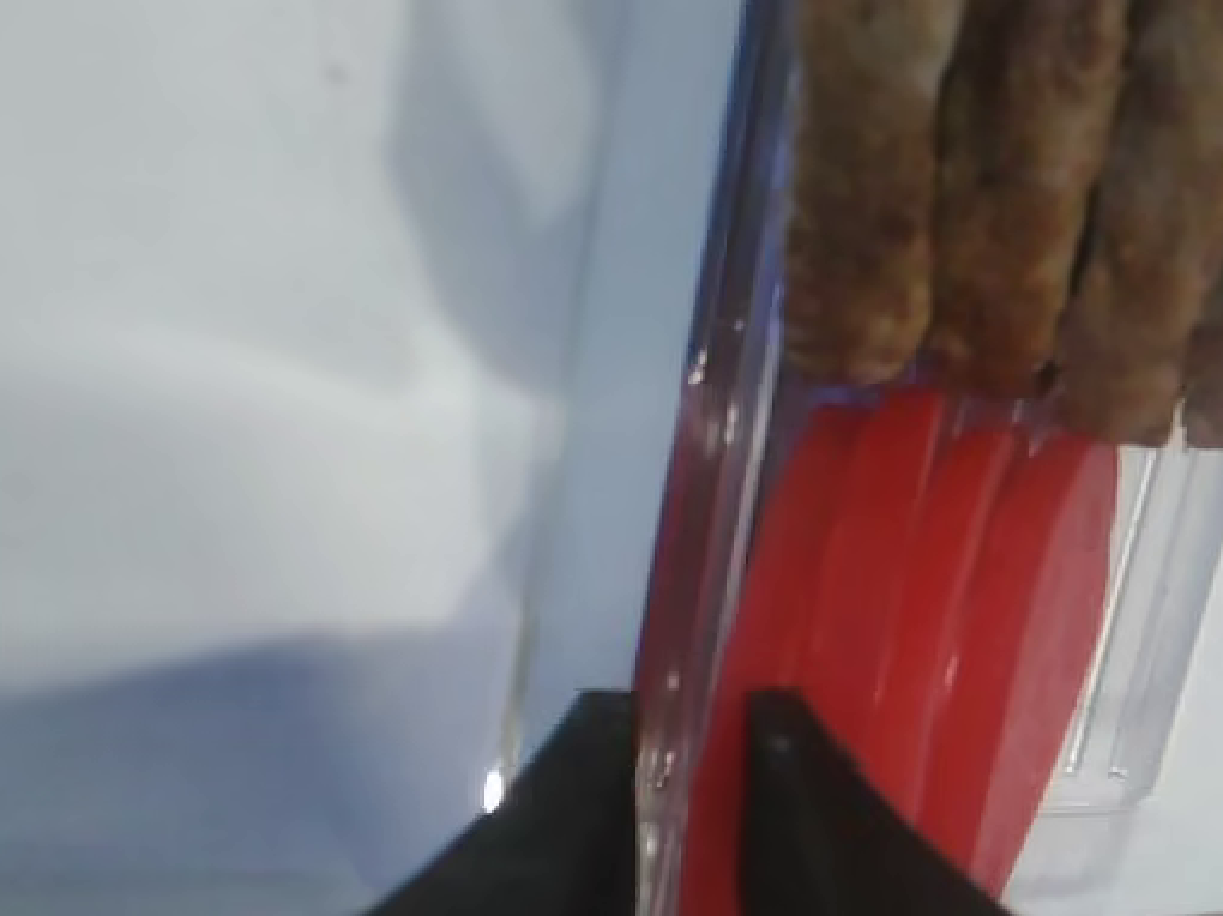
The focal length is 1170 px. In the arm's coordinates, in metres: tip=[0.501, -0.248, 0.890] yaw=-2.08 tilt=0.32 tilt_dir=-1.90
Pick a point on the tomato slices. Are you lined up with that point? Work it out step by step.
Tomato slices: pixel (931, 627)
Where the gripper would land: (565, 585)
Gap right in the image ≈ 0.032 m
Gap up in the image ≈ 0.011 m (measured parallel to the ground, though from here the point appears below the landing spot)
Image right, in the arm's axes = (cos(yaw), sin(yaw)) = (cos(-2.08), sin(-2.08)) = (-0.487, -0.873)
Image up, in the arm's axes = (-sin(yaw), cos(yaw)) = (0.873, -0.487)
Move = gap right × image right + gap up × image up = 0.032 × (-0.487, -0.873) + 0.011 × (0.873, -0.487) = (-0.006, -0.033) m
Goal = tip + move = (0.501, -0.248) + (-0.006, -0.033) = (0.495, -0.281) m
Length of the move = √((-0.006)² + (-0.033)²) = 0.034 m
Lined up (within 0.02 m)? 0.034 ≥ 0.02, so no
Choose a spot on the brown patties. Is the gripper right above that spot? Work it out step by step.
Brown patties: pixel (1073, 190)
Where the gripper would land: (565, 585)
Gap right in the image ≈ 0.038 m
Gap up in the image ≈ 0.059 m
Image right, in the arm's axes = (cos(yaw), sin(yaw)) = (cos(-2.08), sin(-2.08)) = (-0.487, -0.873)
Image up, in the arm's axes = (-sin(yaw), cos(yaw)) = (0.873, -0.487)
Move = gap right × image right + gap up × image up = 0.038 × (-0.487, -0.873) + 0.059 × (0.873, -0.487) = (0.033, -0.062) m
Goal = tip + move = (0.501, -0.248) + (0.033, -0.062) = (0.534, -0.310) m
Length of the move = √(0.033² + (-0.062)²) = 0.070 m
Lined up (within 0.02 m)? 0.070 ≥ 0.02, so no
